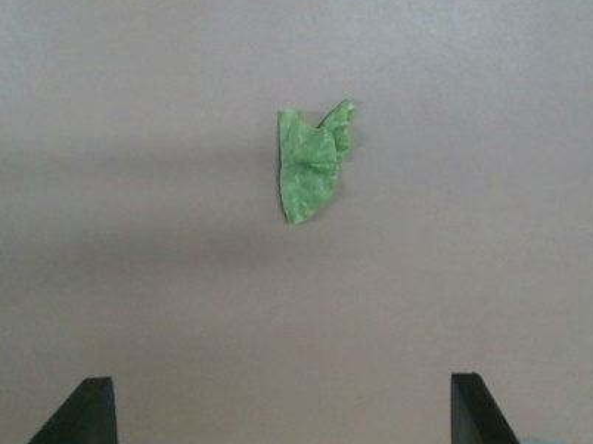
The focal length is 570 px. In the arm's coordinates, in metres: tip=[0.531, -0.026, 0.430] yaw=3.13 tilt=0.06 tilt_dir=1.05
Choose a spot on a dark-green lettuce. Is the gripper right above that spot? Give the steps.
Dark-green lettuce: at (313, 162)
Going straight down, the gripper lands at: (320, 163)
Gap right in the picture ~ -0.007 m
Gap up in the picture ~ 0.001 m
Picture right, in the arm's axes = (cos(yaw), sin(yaw)) = (cos(3.13), sin(3.13)) = (-1.000, 0.012)
Picture up, in the arm's axes = (-sin(yaw), cos(yaw)) = (-0.012, -1.000)
Move = gap right * picture right + gap up * picture up = -0.007 * (-1.000, 0.012) + 0.001 * (-0.012, -1.000) = (0.007, -0.001) m
New position = tip + move = (0.531, -0.026) + (0.007, -0.001) = (0.538, -0.027) m
Length of the move = sqrt(0.007**2 + (-0.001)**2) = 0.007 m
Lined up (within 0.02 m)? 0.007 < 0.02, so yes
